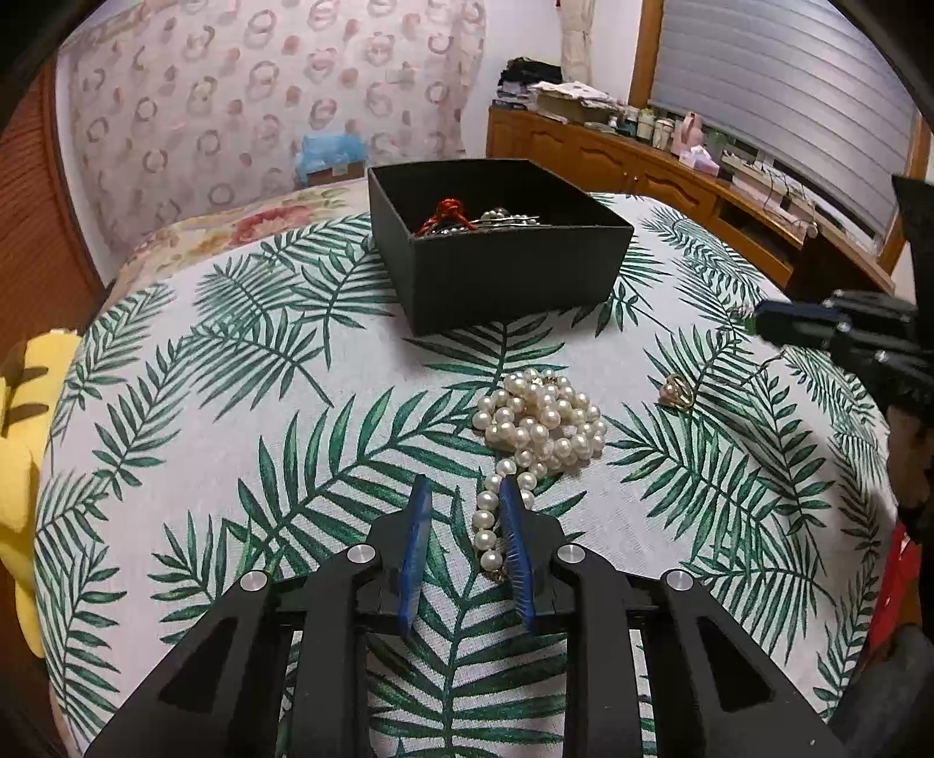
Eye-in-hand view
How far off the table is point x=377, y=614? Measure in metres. 0.05 m
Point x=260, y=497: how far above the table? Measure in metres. 0.00 m
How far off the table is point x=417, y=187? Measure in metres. 0.04 m
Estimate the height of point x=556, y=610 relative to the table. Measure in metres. 0.05 m
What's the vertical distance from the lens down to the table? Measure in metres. 0.13 m
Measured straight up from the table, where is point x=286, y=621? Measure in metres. 0.05 m
